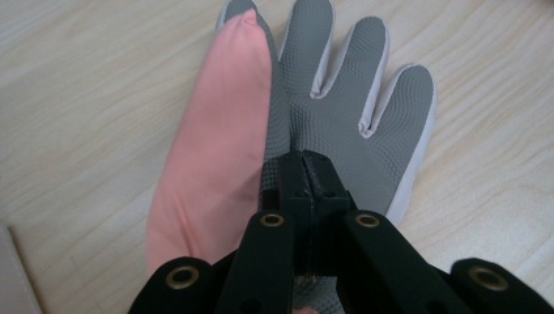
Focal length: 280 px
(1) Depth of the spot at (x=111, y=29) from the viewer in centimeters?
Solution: 18.4cm.
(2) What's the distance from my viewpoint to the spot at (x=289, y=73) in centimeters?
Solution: 13.5cm.
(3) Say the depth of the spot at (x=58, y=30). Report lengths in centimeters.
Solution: 18.5cm.
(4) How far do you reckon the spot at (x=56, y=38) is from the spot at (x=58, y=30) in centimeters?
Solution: 0.6cm.
